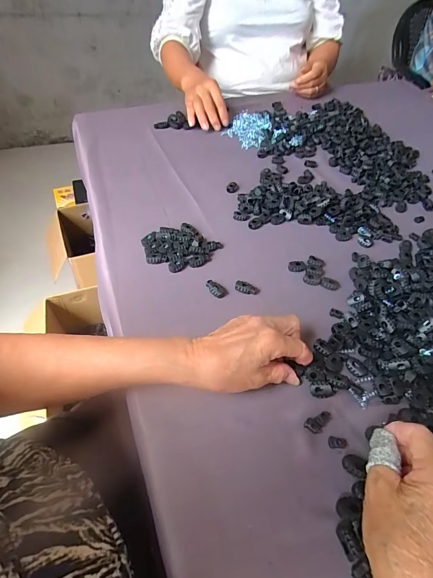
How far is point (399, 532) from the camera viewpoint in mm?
212

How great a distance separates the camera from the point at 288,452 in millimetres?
306

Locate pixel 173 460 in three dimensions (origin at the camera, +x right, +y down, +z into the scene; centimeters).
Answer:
(-4.0, 16.0, 30.2)

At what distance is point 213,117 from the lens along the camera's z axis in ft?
2.297

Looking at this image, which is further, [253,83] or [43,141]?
[43,141]

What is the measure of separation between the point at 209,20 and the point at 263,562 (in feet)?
3.885

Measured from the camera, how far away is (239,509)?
0.278 m

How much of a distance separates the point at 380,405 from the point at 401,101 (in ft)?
2.953

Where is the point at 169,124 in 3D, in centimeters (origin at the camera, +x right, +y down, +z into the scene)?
(-10.4, -36.1, 71.2)

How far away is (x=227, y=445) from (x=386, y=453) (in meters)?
0.136

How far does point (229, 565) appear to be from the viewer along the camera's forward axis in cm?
25.6

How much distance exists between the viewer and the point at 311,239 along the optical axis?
0.503m

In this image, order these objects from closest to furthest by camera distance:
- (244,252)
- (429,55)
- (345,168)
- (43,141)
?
(244,252)
(345,168)
(429,55)
(43,141)

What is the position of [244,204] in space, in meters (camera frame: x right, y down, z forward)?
(0.047, -0.139, 0.535)

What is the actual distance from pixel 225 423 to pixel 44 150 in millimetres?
1798

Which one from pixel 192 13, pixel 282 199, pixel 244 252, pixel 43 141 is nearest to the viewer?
pixel 244 252

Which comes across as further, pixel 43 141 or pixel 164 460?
pixel 43 141

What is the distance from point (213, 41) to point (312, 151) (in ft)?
1.826

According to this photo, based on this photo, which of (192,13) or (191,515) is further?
(192,13)

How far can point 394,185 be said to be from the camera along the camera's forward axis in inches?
23.32

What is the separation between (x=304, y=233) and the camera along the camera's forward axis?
0.509 meters

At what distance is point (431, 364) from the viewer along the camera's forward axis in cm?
36.3

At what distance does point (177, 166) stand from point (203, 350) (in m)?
0.433
